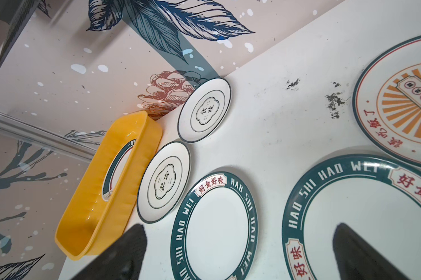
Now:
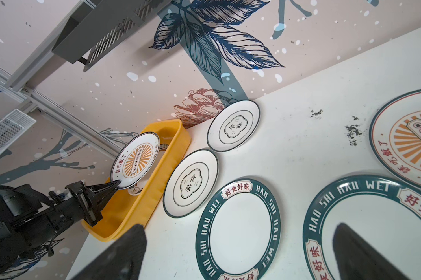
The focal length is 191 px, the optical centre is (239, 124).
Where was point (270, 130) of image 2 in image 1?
[243, 110]
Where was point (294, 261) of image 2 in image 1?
[275, 263]
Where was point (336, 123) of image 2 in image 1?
[315, 93]
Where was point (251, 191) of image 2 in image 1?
[226, 185]
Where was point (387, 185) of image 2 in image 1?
[376, 166]
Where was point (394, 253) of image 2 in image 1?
[387, 248]
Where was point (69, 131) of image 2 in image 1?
[26, 140]
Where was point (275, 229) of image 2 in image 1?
[253, 229]
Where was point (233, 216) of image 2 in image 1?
[209, 215]
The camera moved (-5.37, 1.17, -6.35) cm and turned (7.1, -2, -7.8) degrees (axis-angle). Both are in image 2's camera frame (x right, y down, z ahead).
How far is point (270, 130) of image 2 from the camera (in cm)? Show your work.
Match in image 1: (243, 110)
Lens distortion: small
With the camera's turn undone = (243, 110) rotated by (-7.1, 2, 7.8) degrees = (250, 135)
Disparity in x = 250 - 270 = -20 px
Pixels from centre = 250 - 239 = 11 px
Depth = (focal length * move right - pixels from centre * move ahead) / disparity = (191 * (-5.37) - 11 * (-6.35)) / (-20) = (-1025.67 - (-69.85)) / (-20) = -955.82 / (-20) = 47.8 cm
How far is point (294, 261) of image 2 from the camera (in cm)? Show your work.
Match in image 1: (275, 263)
Lens distortion: small, but non-square pixels can throw off triangulation
Estimated depth ≈ 28.9 cm
